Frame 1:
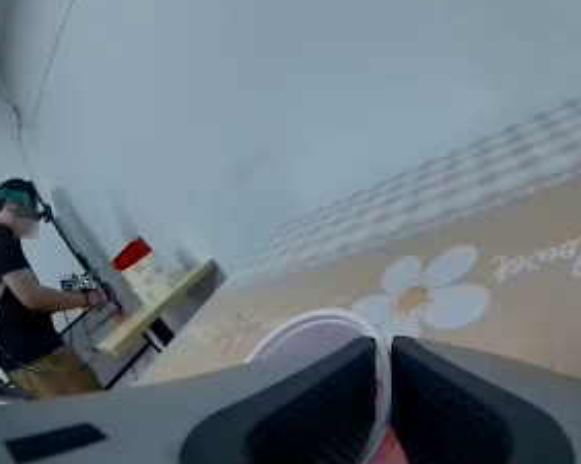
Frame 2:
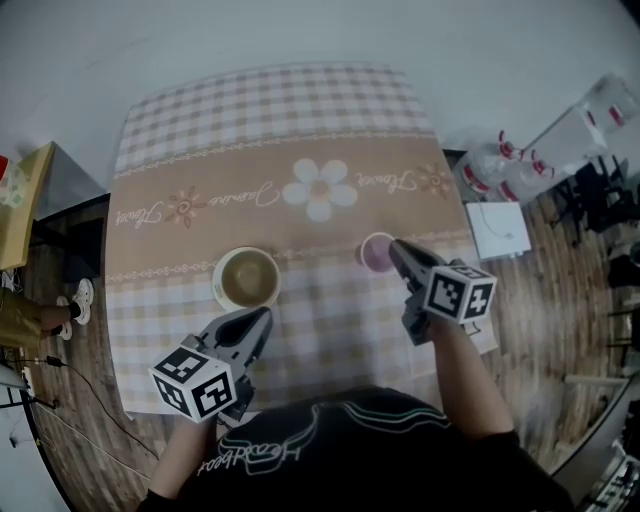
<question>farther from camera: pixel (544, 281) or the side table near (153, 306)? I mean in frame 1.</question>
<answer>the side table near (153, 306)</answer>
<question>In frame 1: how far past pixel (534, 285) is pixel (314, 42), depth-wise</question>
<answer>~53.5 centimetres</answer>
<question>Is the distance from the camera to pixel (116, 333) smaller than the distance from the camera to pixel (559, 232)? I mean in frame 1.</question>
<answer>no</answer>
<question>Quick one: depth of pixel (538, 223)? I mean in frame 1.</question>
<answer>~27.9 centimetres</answer>
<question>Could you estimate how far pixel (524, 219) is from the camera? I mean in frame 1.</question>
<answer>~30.3 centimetres</answer>
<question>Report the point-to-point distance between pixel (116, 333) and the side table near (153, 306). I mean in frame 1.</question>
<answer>~21.6 centimetres</answer>
